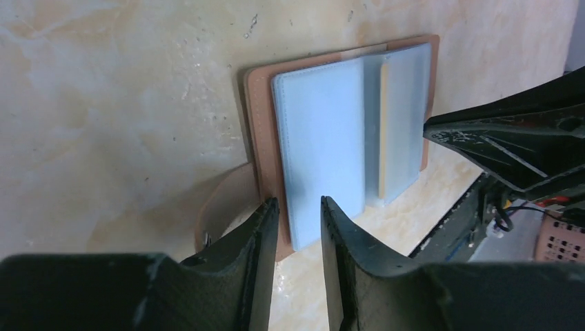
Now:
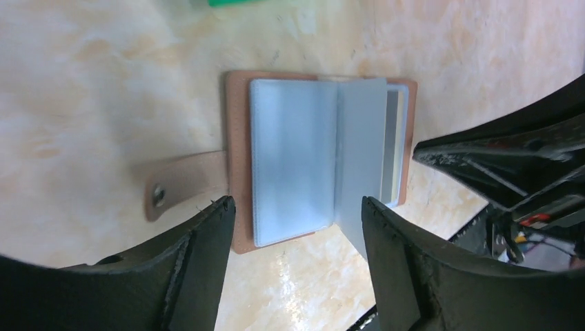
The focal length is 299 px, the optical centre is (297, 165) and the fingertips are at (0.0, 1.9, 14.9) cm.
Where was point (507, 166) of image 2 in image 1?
[529, 145]
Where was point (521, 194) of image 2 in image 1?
[541, 175]
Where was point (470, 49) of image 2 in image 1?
[475, 4]
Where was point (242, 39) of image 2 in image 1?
[207, 2]
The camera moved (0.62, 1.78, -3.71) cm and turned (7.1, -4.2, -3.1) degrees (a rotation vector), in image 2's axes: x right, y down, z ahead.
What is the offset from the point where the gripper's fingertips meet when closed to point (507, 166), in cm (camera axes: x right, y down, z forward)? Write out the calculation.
Same point in image 1: (529, 145)
Lens distortion: small
With the camera's turn undone = (529, 145) rotated by (-7.1, 4.2, 3.1) degrees = (567, 196)
Parallax in x = 567 - 507 = 60 px
Pixels from centre = 567 - 297 = 270 px
Depth = (focal length * move right - pixels from centre * move ahead) / parallax = (299 * 0.62 - 270 * (-3.71)) / 60 = (185.38 - (-1001.7)) / 60 = 1187.08 / 60 = 19.8 cm
Right of the camera ~ 14.1 cm
Down from the camera ~ 0.1 cm
Offset = (right, down, depth) - fingertips = (14.1, 0.1, 19.8) - (0.0, 1.9, 14.9) = (14.1, -1.8, 4.9) cm
Would closing now pinch that exact spot? no
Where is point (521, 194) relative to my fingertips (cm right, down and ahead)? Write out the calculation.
Same point in image 1: (541, 175)
Lens distortion: small
With the camera's turn undone = (541, 175) rotated by (-7.1, 4.2, 3.1) degrees = (582, 229)
Parallax in x = 582 - 521 = 61 px
Pixels from centre = 582 - 297 = 285 px
Depth = (focal length * move right - pixels from centre * move ahead) / parallax = (299 * 0.62 - 285 * (-3.71)) / 61 = (185.38 - (-1057.35)) / 61 = 1242.73 / 61 = 20.4 cm
Right of the camera ~ 15.5 cm
Down from the camera ~ 2.0 cm
Offset = (right, down, depth) - fingertips = (15.5, 2.0, 20.4) - (0.0, 1.9, 14.9) = (15.5, 0.1, 5.5) cm
Would closing now pinch that exact spot? no
